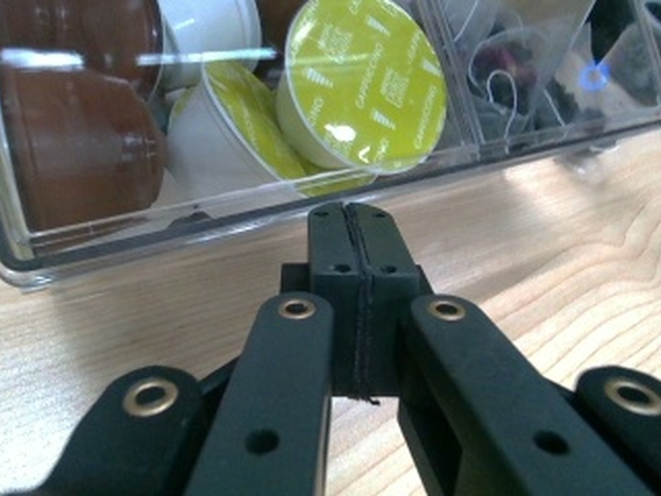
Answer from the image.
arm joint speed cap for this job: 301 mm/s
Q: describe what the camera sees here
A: A closed black gripper over a light wood-grain surface, facing a clear plastic organizer that holds brown and white pods, some with green lids, and what look like tea bags.
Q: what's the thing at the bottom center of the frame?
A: It's a black robot gripper with its two fingers closed together.
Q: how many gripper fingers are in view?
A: two
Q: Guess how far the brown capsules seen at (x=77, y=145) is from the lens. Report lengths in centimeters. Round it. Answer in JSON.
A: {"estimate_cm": 9}
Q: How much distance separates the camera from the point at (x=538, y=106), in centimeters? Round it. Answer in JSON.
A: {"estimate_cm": 21}
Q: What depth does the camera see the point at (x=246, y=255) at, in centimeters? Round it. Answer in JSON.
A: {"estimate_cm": 19}
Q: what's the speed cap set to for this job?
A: 301 mm/s
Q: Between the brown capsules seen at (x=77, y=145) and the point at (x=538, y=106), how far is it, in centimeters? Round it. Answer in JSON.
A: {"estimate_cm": 19}
